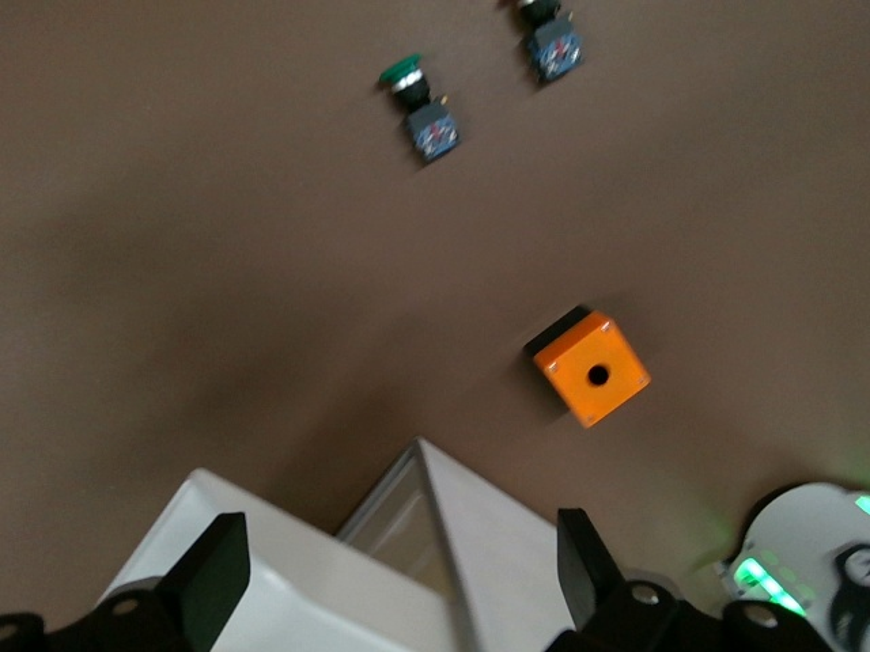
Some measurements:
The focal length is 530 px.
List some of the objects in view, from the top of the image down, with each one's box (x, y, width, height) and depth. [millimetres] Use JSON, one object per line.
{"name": "green push button", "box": [379, 54, 42, 32], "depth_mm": 410}
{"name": "orange box", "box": [525, 306, 125, 122], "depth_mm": 466}

